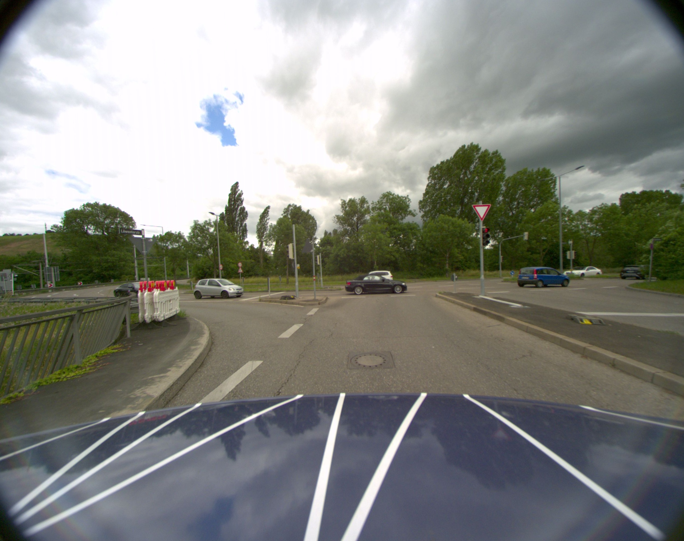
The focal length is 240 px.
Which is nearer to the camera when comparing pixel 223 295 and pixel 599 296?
pixel 599 296

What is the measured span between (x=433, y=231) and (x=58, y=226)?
98.8m

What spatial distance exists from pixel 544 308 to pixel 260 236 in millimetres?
55822

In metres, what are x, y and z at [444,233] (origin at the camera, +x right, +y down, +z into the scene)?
(13.74, -5.40, 32.54)

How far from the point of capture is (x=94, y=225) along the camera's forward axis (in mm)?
71937

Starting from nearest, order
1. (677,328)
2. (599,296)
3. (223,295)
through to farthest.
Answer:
1. (677,328)
2. (599,296)
3. (223,295)

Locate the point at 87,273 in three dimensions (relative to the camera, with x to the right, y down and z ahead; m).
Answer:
(-76.18, 0.17, 71.46)

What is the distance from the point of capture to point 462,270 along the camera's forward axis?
49.2 metres

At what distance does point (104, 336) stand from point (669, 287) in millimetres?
23129

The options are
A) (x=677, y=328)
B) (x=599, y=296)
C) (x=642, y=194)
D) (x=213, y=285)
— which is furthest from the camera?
(x=642, y=194)

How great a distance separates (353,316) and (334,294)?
9837 millimetres

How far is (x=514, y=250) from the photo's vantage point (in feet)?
168

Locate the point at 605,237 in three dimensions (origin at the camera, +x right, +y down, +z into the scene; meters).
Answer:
(43.52, -5.83, 39.82)

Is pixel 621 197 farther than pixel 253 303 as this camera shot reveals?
Yes

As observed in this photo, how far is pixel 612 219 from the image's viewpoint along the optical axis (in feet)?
129

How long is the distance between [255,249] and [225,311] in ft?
236

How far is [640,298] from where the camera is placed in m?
11.0

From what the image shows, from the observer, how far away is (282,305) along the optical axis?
12.7 m

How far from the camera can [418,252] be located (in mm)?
40055

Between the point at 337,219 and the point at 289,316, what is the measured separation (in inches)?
1647

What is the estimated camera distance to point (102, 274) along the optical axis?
238ft

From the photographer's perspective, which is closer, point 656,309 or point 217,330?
point 217,330

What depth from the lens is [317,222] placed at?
74308 millimetres
